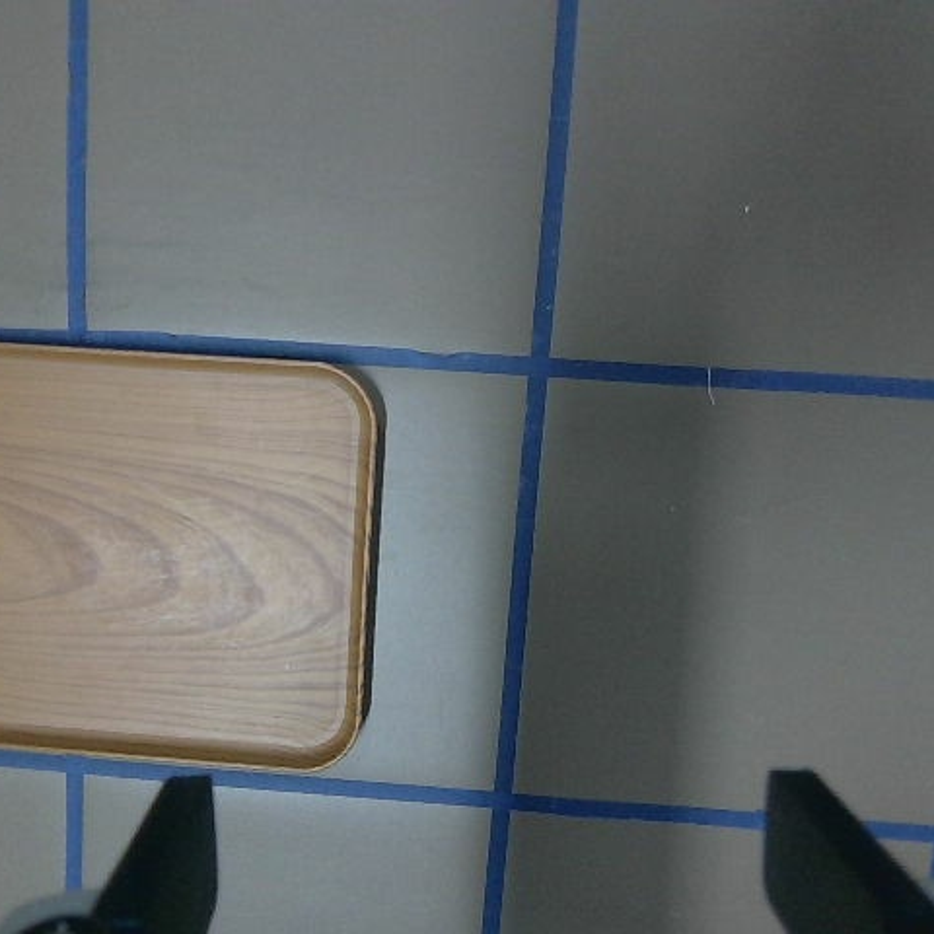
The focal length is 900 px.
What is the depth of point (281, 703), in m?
0.498
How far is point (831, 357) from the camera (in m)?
0.458
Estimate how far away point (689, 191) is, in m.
0.450
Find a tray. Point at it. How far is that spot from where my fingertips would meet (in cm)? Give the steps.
Where the fingertips would meet: pixel (483, 793), depth ≈ 16.0 cm
Tray: pixel (100, 553), depth ≈ 49.2 cm
Forward = object depth - fingertip depth = 49.2 - 16.0 = 33.2 cm
Right of the fingertips ≈ -18.5 cm
Down from the fingertips ≈ -1.0 cm
Straight-line distance = √(forward² + right² + down²) = √(33.2² + (-18.5)² + (-1.0)²) = 38.0 cm
